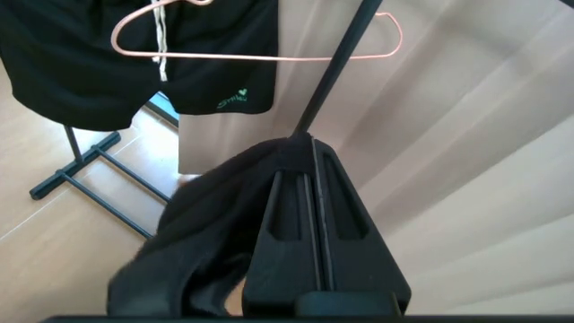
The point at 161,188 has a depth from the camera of 130.9 centimetres.
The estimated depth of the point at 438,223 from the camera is 81.0 centimetres.
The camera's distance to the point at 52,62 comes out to 50.4 centimetres.
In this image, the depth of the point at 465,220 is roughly 76.2 centimetres.
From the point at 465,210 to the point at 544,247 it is 19.3 centimetres.
